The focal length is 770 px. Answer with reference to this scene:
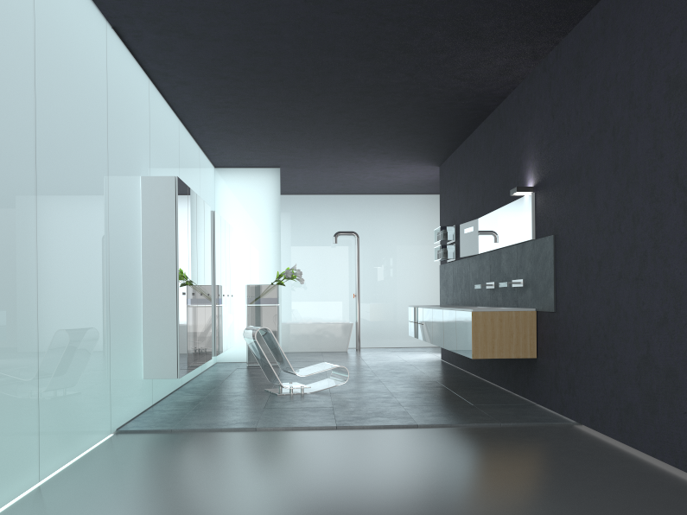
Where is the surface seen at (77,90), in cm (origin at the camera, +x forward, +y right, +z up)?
(621, -212, 133)

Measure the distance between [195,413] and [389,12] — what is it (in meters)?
4.50

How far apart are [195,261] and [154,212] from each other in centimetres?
136

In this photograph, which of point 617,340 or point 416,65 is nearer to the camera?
point 617,340

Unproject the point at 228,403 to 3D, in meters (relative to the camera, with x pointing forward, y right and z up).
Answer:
(8.87, -1.34, -1.71)

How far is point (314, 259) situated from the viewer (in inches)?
739

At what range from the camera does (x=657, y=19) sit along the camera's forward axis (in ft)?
18.6

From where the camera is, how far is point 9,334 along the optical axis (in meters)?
4.69

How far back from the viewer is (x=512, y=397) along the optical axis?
30.0ft

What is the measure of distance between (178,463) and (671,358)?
368 cm

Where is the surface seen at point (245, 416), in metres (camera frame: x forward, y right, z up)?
(7.93, -1.02, -1.66)

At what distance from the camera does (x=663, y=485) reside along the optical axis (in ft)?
16.0

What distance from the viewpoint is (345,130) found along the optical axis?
11.9 m

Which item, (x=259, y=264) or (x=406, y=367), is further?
(x=259, y=264)

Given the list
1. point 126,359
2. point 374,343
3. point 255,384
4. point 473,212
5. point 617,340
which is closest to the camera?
point 617,340

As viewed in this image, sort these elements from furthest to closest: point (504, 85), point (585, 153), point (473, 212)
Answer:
point (473, 212) → point (504, 85) → point (585, 153)

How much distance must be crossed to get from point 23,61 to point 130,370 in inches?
142

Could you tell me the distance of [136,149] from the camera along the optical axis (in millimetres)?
8244

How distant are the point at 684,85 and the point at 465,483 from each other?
3065 millimetres

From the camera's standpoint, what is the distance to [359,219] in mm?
18894

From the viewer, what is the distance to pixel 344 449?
20.3 feet

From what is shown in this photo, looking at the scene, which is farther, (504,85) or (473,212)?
(473,212)

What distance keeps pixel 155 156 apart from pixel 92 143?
2.68 meters
